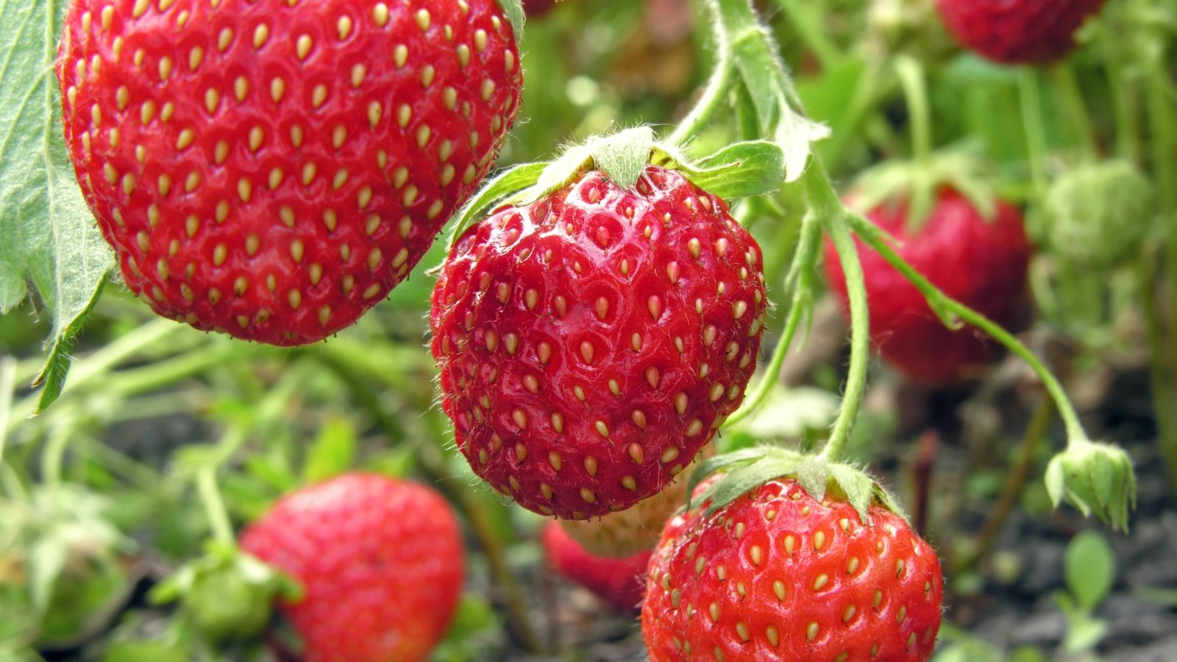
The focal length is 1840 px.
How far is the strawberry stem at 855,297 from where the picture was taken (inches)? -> 7.0 in.
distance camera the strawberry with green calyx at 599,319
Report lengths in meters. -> 0.160 m.
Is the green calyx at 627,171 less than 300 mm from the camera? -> Yes.
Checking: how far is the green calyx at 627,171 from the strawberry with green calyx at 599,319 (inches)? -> 0.5 in.
